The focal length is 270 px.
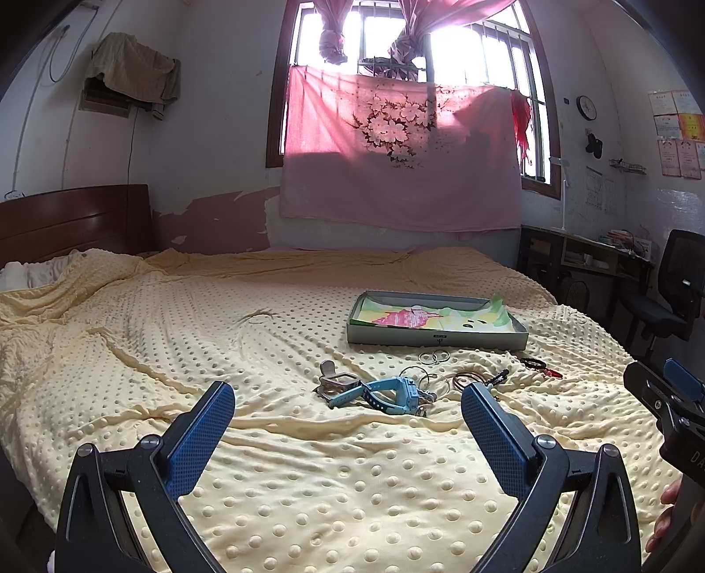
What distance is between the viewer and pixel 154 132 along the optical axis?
46.84 inches

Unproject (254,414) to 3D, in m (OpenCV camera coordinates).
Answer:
(-0.107, 0.121, 0.279)

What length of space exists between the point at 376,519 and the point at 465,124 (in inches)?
65.07

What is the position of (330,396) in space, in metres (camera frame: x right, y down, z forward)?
(-0.023, 0.113, 0.335)

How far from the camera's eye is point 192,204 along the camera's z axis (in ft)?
4.568

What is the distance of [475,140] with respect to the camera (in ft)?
3.824

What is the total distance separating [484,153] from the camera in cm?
117.9

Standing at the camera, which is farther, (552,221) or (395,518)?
(552,221)

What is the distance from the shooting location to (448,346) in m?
0.450

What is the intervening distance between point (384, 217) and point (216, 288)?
94.0cm

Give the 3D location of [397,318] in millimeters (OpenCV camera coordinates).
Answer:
(110, 25, 599)

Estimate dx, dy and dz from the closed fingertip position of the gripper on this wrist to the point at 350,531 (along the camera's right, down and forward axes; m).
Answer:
(0.002, 0.142, 0.030)

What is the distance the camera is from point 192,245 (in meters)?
1.489

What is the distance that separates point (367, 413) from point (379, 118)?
4.784 ft

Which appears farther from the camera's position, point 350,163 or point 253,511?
point 350,163

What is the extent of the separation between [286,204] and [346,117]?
0.593 m

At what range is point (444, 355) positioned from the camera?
426 mm

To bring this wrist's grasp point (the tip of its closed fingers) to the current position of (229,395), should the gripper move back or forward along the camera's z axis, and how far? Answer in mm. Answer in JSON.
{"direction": "back", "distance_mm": 25}

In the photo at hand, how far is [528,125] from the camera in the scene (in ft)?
3.729

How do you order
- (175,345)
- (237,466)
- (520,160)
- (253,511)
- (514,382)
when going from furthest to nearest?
(520,160)
(175,345)
(514,382)
(237,466)
(253,511)

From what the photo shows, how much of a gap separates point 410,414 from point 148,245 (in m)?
1.813

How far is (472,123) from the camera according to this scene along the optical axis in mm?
1135

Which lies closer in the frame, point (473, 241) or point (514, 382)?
point (514, 382)

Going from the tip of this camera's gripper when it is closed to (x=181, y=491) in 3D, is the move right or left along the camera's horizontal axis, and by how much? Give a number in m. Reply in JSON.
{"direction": "left", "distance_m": 0.051}

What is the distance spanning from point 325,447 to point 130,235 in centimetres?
167.2

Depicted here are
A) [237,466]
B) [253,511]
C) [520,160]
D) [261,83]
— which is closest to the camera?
[253,511]

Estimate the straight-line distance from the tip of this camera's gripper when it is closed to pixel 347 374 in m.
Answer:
0.250
